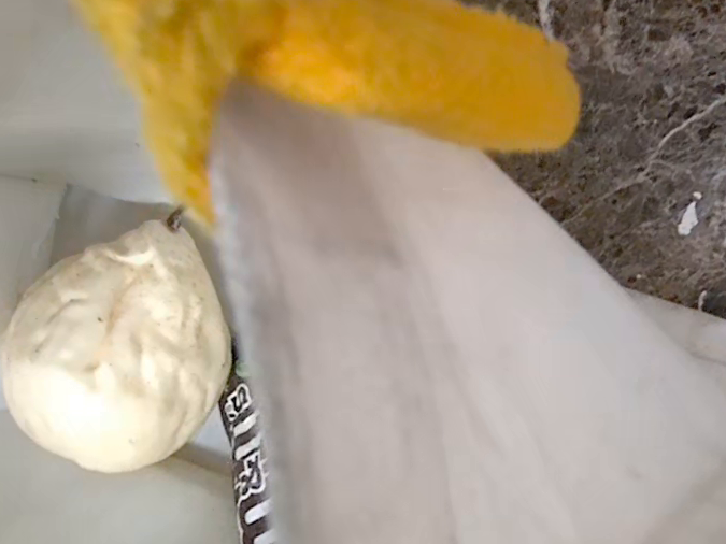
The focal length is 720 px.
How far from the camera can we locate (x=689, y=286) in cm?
24.8

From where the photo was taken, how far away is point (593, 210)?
0.865 ft

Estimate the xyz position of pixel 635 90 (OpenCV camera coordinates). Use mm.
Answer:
(101, -62, 259)

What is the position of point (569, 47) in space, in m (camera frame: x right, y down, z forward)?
(0.078, -0.077, 0.268)

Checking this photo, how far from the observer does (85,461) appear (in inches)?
11.08

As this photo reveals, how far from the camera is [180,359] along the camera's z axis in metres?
0.279

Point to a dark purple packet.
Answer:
[254,506]

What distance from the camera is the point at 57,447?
27.8 cm

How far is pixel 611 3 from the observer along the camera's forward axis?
263 mm

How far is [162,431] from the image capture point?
0.282m

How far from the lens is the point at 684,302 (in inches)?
9.80
